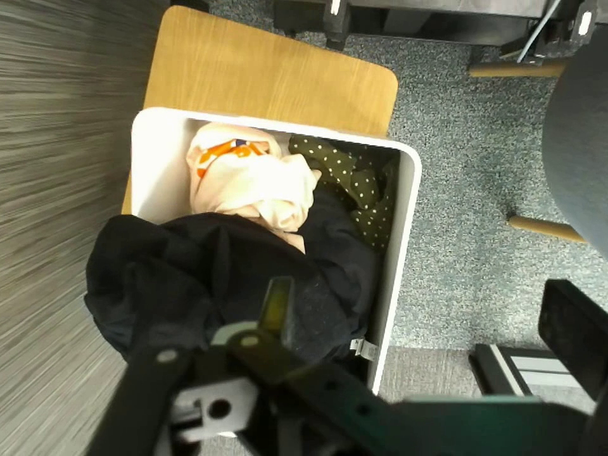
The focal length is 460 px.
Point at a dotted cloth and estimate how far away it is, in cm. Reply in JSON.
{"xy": [364, 185], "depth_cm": 55.8}
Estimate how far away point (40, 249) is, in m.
0.656
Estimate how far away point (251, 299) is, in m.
0.473
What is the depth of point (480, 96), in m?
1.255
